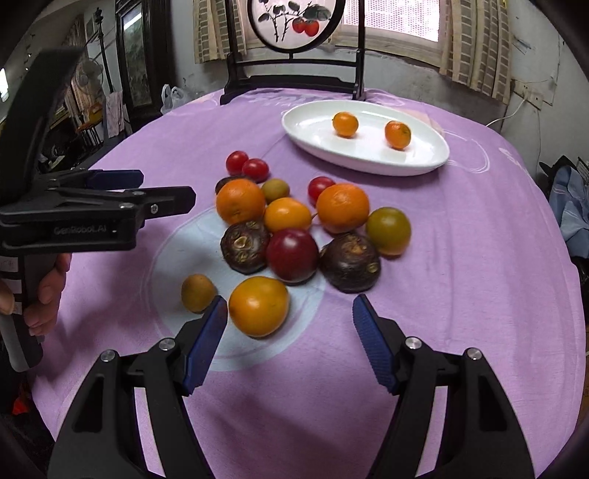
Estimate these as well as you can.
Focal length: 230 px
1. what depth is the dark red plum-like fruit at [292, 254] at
~5.9 inches
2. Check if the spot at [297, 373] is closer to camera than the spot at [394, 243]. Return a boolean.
true
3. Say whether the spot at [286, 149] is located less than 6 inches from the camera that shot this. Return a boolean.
false
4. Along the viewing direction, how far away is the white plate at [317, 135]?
~12.6 inches
